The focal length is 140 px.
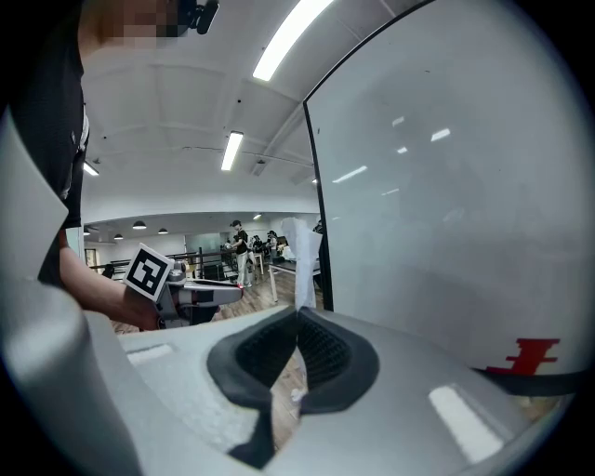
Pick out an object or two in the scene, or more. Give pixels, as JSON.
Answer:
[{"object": "paper", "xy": [300, 249]}]

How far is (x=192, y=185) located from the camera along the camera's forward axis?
127.78 inches

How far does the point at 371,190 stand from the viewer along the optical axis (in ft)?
1.027

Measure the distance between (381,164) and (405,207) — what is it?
0.394 ft

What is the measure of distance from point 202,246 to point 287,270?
3.639 meters

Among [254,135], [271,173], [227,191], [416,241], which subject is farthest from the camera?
[271,173]

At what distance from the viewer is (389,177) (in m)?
0.269

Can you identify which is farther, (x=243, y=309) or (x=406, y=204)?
(x=243, y=309)

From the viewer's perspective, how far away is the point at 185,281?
0.198 m

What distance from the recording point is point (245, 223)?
4.587 meters

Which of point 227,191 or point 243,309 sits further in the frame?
point 227,191

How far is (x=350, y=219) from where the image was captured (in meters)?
0.376

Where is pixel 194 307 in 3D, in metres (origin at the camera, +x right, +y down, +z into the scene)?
(-0.173, 0.117, 0.188)

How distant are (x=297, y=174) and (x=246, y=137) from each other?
7.524ft

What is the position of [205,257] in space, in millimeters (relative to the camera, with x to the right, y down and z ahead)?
(-2882, 642, 3891)

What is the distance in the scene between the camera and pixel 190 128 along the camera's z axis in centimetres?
208.1

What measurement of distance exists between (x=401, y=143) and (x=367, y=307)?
41.0 centimetres

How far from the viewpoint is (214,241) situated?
13.800 ft
